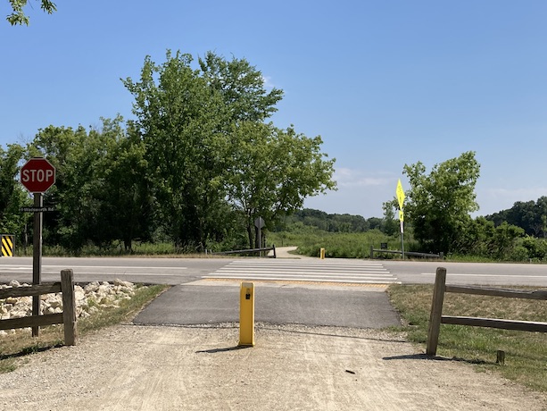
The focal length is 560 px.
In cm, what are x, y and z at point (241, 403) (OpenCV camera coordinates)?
(-35, 218, 617)

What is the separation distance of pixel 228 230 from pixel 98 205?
9.49 meters

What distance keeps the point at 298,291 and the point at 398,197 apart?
64.2ft

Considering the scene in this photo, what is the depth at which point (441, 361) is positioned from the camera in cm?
855

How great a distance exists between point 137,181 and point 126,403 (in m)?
34.3

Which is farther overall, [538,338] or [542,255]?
[542,255]

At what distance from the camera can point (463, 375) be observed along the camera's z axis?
7645 millimetres

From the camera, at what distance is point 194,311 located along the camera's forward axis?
12.7 meters

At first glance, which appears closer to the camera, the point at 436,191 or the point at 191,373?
the point at 191,373

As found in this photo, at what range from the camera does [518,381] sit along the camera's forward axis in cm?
734

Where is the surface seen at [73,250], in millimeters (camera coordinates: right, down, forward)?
(-13096, 2952, 36625)

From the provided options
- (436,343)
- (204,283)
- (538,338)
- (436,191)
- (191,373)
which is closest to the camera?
(191,373)

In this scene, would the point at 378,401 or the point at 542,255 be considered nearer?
the point at 378,401

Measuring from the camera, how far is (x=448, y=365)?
8258mm

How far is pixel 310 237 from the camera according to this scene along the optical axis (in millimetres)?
72188

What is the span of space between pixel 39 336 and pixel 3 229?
37.6 metres

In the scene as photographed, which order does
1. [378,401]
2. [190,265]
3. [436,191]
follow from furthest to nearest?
[436,191], [190,265], [378,401]

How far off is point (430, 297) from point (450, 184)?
2650 centimetres

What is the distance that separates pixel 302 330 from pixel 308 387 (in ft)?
13.1

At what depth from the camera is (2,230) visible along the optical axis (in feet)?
146

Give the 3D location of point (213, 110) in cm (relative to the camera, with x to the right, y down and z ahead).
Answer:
(-428, -680, 4000)

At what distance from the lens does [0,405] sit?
6.27 m

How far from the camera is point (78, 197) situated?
39.8m
